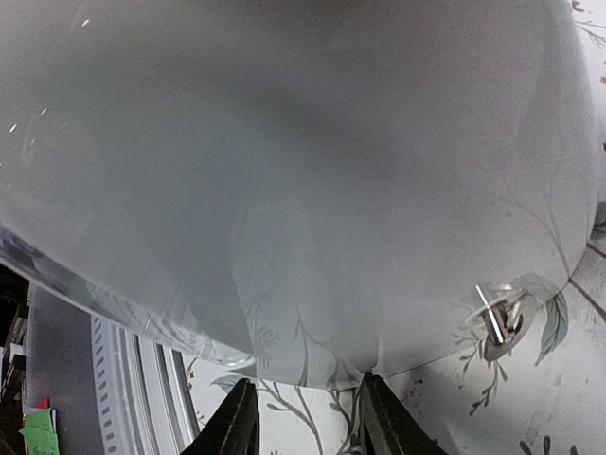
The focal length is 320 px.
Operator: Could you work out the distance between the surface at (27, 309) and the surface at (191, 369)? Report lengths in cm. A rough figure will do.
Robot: 61 cm
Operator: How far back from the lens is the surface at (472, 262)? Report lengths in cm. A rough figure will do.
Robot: 7 cm
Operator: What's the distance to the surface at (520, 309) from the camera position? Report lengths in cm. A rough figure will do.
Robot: 9 cm
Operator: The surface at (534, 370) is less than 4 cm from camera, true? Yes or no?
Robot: no
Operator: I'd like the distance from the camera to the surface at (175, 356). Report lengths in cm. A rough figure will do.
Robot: 18 cm
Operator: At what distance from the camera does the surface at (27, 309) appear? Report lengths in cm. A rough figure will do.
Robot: 48 cm
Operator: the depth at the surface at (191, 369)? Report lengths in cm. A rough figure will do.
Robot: 16 cm
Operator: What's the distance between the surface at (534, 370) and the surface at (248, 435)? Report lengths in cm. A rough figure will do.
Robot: 9 cm
